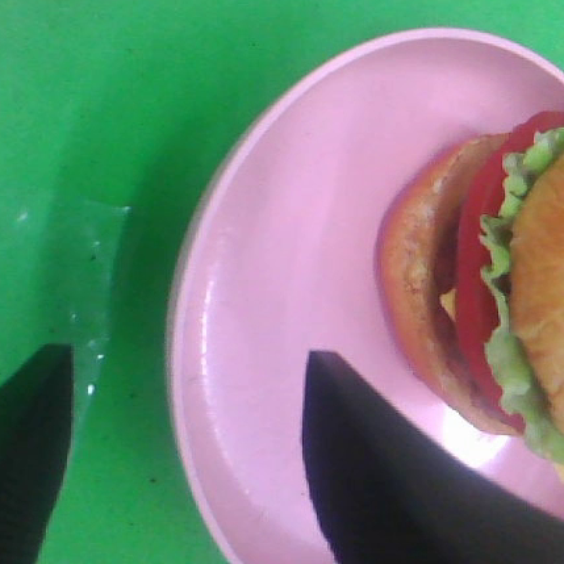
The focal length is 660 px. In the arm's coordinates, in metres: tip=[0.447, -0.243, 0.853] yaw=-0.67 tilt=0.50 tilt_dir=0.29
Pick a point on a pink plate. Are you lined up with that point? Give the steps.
Pink plate: pixel (288, 275)
Where the gripper would land: (102, 333)
Offset right in the picture ~ 0.065 m
Offset up in the picture ~ 0.018 m
Picture right, in the arm's axes = (cos(yaw), sin(yaw)) = (cos(-0.67), sin(-0.67)) = (0.784, -0.621)
Picture up, in the arm's axes = (-sin(yaw), cos(yaw)) = (0.621, 0.784)
Move = offset right * picture right + offset up * picture up = 0.065 * (0.784, -0.621) + 0.018 * (0.621, 0.784) = (0.062, -0.026) m
Target = tip + move = (0.447, -0.243) + (0.062, -0.026) = (0.509, -0.269) m
Length of the move = sqrt(0.062**2 + (-0.026)**2) = 0.067 m
Lined up (within 0.02 m)? 0.067 >= 0.02, so no
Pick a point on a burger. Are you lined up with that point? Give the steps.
Burger: pixel (525, 314)
Where the gripper would land: (102, 333)
Offset right in the picture ~ 0.113 m
Offset up in the picture ~ 0.008 m
Picture right, in the arm's axes = (cos(yaw), sin(yaw)) = (cos(-0.67), sin(-0.67)) = (0.784, -0.621)
Picture up, in the arm's axes = (-sin(yaw), cos(yaw)) = (0.621, 0.784)
Move = offset right * picture right + offset up * picture up = 0.113 * (0.784, -0.621) + 0.008 * (0.621, 0.784) = (0.094, -0.064) m
Target = tip + move = (0.447, -0.243) + (0.094, -0.064) = (0.541, -0.307) m
Length of the move = sqrt(0.094**2 + (-0.064)**2) = 0.114 m
Lined up (within 0.02 m)? 0.114 >= 0.02, so no
